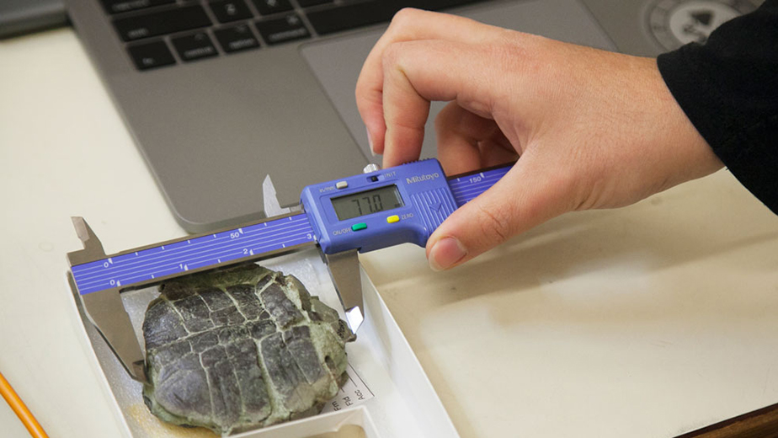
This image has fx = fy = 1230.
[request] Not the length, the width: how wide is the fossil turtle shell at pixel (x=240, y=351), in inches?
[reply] 3 in
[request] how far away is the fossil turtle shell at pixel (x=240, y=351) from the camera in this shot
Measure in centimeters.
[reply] 44 cm
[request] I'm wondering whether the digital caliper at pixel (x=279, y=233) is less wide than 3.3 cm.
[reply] No
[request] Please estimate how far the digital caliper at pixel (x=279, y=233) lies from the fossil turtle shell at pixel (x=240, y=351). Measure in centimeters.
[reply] 5 cm
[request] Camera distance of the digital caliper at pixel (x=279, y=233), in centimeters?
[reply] 47 cm
